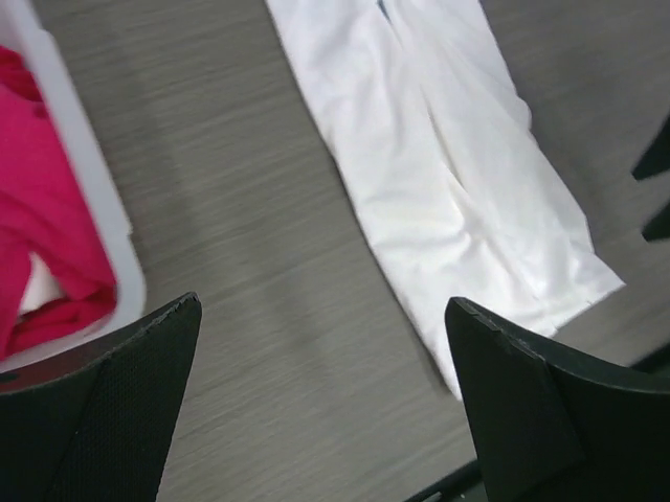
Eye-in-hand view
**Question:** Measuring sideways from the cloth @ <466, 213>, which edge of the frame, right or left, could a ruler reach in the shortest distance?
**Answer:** right

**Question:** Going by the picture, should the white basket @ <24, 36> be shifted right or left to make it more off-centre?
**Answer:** left

